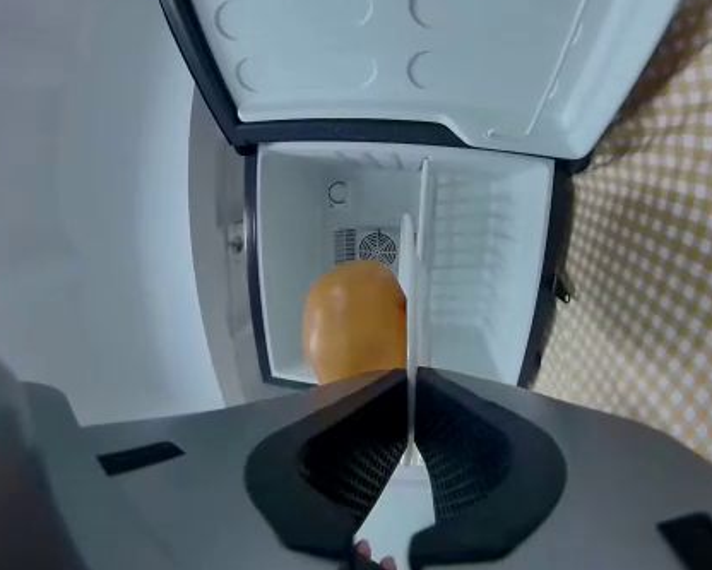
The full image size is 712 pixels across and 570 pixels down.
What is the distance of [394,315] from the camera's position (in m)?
0.139

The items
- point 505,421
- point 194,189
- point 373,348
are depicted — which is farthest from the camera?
point 194,189

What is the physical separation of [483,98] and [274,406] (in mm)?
299

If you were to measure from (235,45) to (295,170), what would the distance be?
0.206 m

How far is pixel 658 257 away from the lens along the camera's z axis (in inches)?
5.91

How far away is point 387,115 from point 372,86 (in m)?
0.039

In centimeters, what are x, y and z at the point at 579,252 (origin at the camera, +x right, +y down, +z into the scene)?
(32.2, -3.8, 28.6)

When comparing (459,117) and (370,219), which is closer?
(459,117)

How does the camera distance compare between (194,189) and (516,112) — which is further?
(194,189)

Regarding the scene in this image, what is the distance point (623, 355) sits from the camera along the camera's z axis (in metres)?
0.200

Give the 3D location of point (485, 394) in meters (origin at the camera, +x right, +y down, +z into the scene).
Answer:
(0.042, 0.039, 0.080)

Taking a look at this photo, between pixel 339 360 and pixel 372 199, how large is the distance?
16.92 inches

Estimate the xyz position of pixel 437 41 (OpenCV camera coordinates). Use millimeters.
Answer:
(61, -214, 161)

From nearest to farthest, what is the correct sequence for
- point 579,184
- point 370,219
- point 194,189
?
point 579,184 < point 370,219 < point 194,189

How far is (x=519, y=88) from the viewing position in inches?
6.92

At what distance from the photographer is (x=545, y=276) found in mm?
318

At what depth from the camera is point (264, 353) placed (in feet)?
1.391

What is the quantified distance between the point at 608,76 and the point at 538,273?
0.910 ft

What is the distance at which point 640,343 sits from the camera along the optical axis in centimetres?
17.5

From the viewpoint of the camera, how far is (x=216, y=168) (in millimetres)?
1375

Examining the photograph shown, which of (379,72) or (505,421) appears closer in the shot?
(505,421)

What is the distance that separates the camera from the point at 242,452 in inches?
2.30

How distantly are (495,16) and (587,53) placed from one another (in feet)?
0.324
